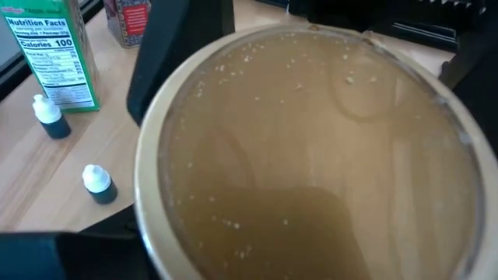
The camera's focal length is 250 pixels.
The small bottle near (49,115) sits 22.3 cm from the camera.
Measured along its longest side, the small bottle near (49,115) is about 4.8 cm.
